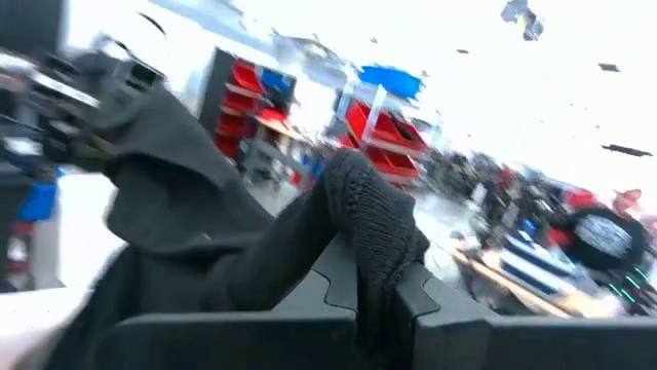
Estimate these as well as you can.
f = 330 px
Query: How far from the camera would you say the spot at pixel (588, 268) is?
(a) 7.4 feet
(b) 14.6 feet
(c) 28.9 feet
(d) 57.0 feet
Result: (a)
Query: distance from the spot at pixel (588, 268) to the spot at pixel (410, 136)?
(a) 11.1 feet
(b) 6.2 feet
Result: (b)
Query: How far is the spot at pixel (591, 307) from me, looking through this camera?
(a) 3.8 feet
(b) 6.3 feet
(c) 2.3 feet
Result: (b)
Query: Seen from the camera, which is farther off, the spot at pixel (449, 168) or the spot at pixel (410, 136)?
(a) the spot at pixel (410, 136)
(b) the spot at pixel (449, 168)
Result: (b)
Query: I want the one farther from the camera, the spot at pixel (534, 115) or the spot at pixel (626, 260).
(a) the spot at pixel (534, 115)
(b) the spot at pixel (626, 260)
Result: (a)
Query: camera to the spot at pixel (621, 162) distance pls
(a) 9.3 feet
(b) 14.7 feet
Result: (a)
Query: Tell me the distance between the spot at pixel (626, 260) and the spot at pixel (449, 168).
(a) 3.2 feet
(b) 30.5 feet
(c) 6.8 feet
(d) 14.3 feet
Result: (c)
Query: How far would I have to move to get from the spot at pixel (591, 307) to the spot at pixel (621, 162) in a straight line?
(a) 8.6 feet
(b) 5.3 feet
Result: (b)
